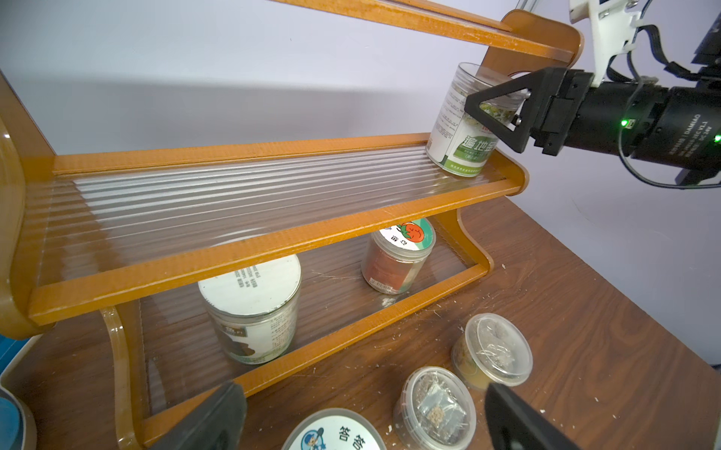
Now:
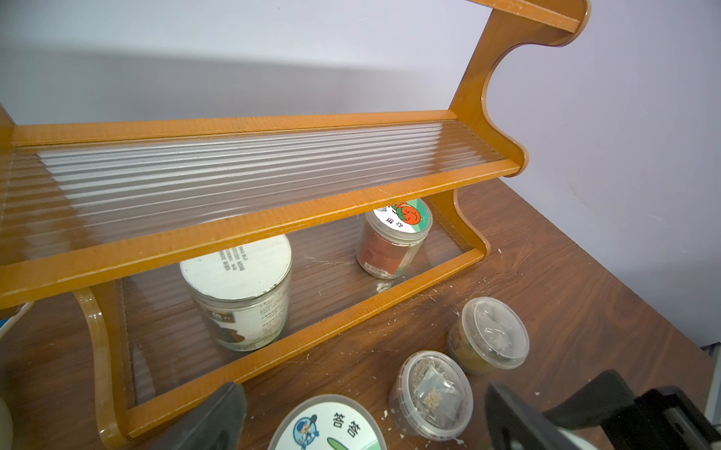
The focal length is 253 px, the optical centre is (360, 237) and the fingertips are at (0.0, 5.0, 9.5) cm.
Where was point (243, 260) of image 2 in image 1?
[256, 277]
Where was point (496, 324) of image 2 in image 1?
[499, 341]
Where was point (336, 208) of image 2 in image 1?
[343, 229]
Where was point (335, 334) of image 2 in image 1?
[342, 348]
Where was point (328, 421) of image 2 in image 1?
[334, 435]
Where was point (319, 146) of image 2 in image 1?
[328, 169]
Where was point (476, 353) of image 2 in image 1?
[480, 369]
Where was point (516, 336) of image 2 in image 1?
[519, 352]
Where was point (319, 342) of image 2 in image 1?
[326, 356]
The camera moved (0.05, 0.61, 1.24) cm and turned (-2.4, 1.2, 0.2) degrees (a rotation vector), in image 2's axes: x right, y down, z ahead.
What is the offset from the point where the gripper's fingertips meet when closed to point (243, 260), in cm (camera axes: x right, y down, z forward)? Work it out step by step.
Match in image 1: (256, 277)
Lens distortion: small
With the camera's turn undone = (256, 277) rotated by (2.4, -1.2, -0.2) degrees = (250, 267)
Shift in x = 250 - 243 = 7 px, too small to triangulate
Estimated depth ≈ 20.3 cm
Right of the camera = (x - centre x) * depth / focal length = (243 - 360) * 20.3 / 253 = -9.4 cm
Down from the camera = (y - centre y) * depth / focal length = (260 - 237) * 20.3 / 253 = 1.8 cm
Offset = (right, down, depth) - fingertips = (-9.4, 1.8, 20.3) - (0.0, 5.0, 9.5) = (-9.4, -3.2, 10.8) cm
Between the fingers? no
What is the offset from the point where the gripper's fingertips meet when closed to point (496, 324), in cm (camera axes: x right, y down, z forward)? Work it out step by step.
Match in image 1: (499, 341)
Lens distortion: small
With the camera's turn undone = (499, 341) rotated by (2.4, -1.2, -0.2) degrees = (490, 327)
Shift in x = 490 - 496 = -6 px, too small to triangulate
Estimated depth ≈ 29.0 cm
Right of the camera ≈ 15.6 cm
Down from the camera ≈ 9.3 cm
Offset = (right, down, depth) - fingertips = (15.6, 9.3, 29.0) - (0.0, 5.0, 9.5) = (15.6, 4.3, 19.5) cm
Between the fingers? no
